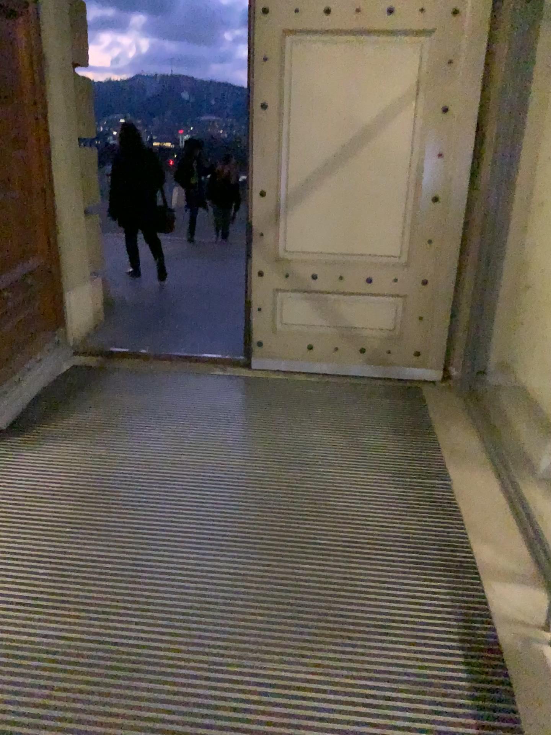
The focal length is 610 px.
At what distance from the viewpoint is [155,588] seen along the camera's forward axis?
89.0 inches

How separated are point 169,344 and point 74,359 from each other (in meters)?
0.70

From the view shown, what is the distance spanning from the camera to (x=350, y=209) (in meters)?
4.01

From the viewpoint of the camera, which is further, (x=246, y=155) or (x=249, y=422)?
(x=246, y=155)

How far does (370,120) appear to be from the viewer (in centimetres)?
382

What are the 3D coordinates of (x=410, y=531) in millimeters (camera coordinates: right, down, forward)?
(587, 740, 2637)

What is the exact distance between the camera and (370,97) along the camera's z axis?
12.4ft

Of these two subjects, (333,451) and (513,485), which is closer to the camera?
(513,485)

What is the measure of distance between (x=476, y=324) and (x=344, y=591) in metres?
2.32

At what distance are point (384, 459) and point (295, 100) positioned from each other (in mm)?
2288

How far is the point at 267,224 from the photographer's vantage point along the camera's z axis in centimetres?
412

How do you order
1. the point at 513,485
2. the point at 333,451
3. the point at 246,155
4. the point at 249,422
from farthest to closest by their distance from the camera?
the point at 246,155 > the point at 249,422 > the point at 333,451 > the point at 513,485

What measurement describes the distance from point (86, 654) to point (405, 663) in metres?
1.02

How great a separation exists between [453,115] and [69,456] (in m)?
3.00

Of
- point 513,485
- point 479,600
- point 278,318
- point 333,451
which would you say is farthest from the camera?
point 278,318

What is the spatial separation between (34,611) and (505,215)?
3.36 m

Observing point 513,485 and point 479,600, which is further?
point 513,485

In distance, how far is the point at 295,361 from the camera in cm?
440

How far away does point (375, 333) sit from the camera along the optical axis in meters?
4.27

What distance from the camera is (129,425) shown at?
3555 mm

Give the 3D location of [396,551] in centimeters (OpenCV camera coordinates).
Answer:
(50, 78, 250)

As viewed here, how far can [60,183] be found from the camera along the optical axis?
4.24 metres

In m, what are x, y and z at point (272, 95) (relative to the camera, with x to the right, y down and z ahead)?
(-0.01, -1.67, 3.86)
